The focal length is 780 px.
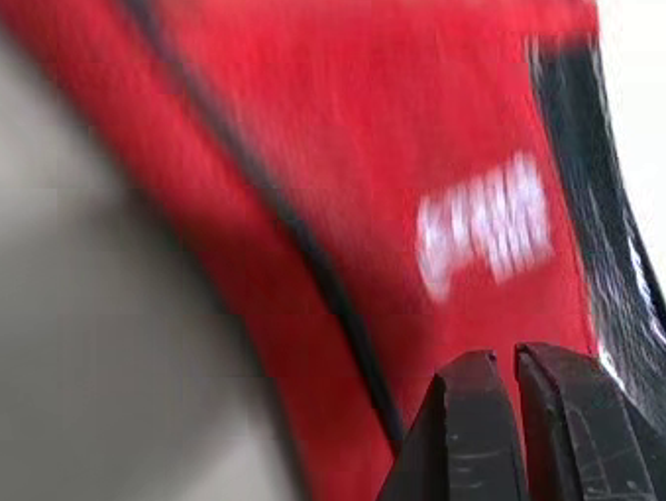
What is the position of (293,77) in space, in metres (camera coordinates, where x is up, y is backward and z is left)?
(0.024, -0.112, 0.005)

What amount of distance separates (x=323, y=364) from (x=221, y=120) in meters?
0.036

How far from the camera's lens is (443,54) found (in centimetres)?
13.5

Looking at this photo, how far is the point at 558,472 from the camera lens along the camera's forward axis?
69 millimetres

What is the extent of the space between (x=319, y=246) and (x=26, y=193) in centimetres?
3.7

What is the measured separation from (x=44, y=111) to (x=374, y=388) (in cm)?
5.6

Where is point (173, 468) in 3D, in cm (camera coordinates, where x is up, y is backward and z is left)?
(-2.8, -10.0, 2.0)

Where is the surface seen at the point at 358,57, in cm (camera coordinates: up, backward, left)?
(2.9, -12.0, -0.4)

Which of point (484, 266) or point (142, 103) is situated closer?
point (142, 103)

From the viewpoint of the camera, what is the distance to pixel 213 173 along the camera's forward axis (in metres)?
0.102

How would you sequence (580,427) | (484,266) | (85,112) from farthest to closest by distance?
(484,266) → (85,112) → (580,427)

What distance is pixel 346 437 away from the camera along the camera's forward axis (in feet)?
0.365

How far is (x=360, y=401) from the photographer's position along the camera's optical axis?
0.365ft

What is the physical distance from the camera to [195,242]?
0.104 m

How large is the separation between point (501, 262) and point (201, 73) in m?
0.063

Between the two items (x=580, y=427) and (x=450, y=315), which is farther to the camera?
(x=450, y=315)

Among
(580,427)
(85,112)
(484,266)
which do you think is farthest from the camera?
(484,266)

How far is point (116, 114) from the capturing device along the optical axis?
9.7cm

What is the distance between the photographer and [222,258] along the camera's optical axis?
0.104 meters

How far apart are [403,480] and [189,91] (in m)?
0.056

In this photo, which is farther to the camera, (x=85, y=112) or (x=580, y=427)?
(x=85, y=112)

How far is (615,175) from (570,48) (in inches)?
1.33

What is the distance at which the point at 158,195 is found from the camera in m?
0.103
